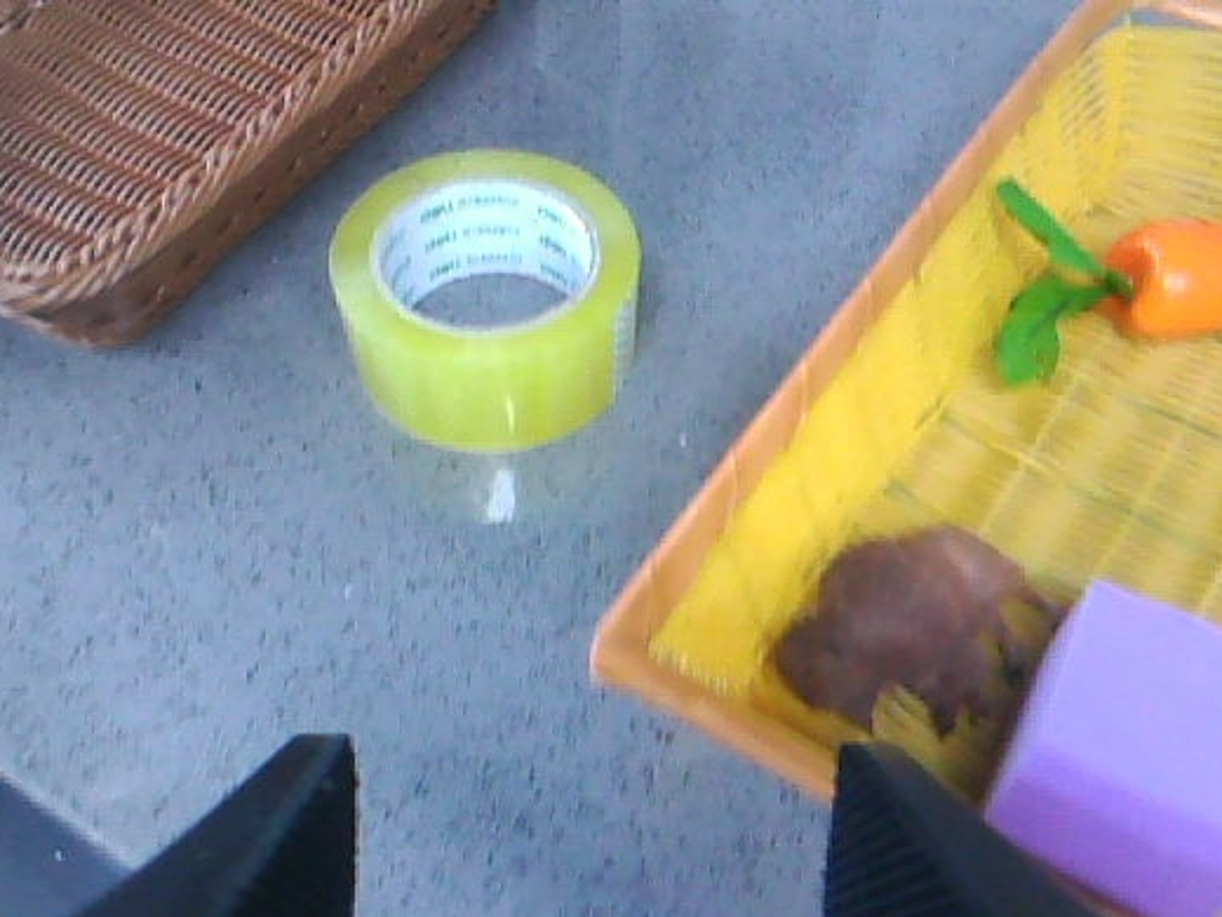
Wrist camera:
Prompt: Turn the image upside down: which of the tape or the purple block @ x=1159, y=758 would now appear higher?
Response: The purple block.

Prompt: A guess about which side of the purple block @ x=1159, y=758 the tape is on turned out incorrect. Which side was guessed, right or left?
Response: Right.

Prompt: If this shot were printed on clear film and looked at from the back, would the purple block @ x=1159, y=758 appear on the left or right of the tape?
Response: Left.

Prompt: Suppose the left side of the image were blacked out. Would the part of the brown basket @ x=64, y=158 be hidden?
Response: Yes.

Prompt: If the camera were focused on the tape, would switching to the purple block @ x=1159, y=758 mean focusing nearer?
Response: Yes.

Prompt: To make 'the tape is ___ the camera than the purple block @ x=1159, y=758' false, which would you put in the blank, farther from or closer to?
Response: Closer to.

